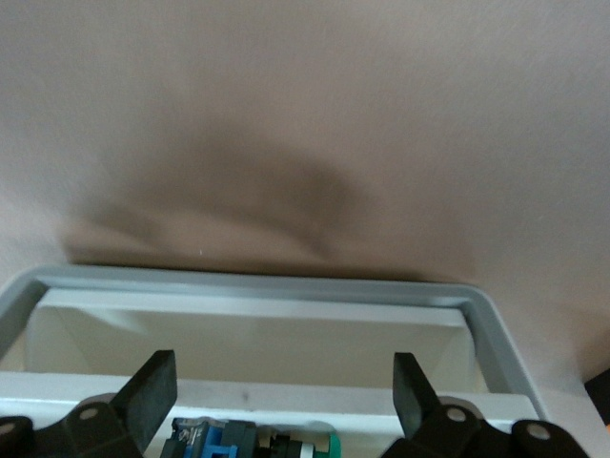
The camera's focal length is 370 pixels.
the spot at pixel [585, 32] further than 7 centimeters from cam
Yes
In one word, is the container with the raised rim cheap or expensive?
Unknown
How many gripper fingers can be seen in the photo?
There are two gripper fingers in view.
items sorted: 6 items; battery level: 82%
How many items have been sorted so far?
6 items
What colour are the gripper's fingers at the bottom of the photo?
Black
What's the distance to the spot at [257, 444] from the camera position?
16.5 centimeters
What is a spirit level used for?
A spirit level is used to check whether a surface is perfectly horizontal or vertical.
